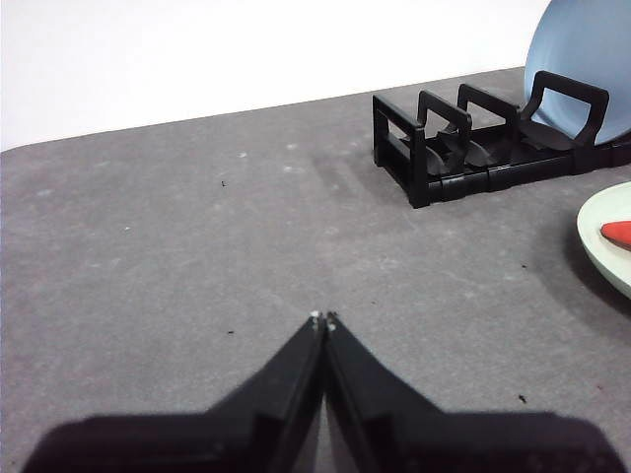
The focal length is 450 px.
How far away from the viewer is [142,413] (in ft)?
0.860

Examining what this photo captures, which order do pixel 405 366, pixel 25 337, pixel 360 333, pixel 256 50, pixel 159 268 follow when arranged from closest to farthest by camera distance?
pixel 405 366, pixel 360 333, pixel 25 337, pixel 159 268, pixel 256 50

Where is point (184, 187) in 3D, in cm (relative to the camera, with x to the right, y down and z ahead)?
(-15.9, -5.7, 51.8)

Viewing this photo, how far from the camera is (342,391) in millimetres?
89

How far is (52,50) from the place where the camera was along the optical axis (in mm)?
649

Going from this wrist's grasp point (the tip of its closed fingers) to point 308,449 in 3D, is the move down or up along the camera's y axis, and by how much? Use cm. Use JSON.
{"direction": "down", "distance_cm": 2.1}

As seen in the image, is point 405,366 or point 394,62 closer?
point 405,366

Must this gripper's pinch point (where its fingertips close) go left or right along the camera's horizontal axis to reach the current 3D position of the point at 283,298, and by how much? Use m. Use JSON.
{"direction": "left", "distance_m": 0.030}

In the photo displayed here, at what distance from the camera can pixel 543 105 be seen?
509 mm

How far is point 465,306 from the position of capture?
30.9cm

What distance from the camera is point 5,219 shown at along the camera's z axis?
487 millimetres

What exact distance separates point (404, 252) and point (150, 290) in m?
0.208

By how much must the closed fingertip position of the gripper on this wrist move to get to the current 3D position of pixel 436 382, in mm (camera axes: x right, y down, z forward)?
(66, 58, 128)

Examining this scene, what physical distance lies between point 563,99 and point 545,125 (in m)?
0.034

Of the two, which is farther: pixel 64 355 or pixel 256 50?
pixel 256 50

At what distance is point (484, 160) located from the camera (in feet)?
1.485

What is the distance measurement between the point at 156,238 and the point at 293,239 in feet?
0.436

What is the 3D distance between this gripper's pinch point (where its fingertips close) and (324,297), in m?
0.201

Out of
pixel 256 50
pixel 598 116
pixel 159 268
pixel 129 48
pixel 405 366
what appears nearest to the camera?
pixel 405 366

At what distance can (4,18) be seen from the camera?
61.6cm

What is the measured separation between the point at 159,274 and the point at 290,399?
32.1cm

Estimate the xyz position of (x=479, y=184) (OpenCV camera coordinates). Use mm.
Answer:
(153, -51, 439)

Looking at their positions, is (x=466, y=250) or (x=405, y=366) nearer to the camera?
(x=405, y=366)

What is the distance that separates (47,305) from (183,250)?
11.2 centimetres

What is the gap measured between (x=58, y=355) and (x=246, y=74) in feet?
1.811

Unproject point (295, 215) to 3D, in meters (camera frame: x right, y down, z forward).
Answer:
(-0.027, -0.022, 0.442)

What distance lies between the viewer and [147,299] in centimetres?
35.0
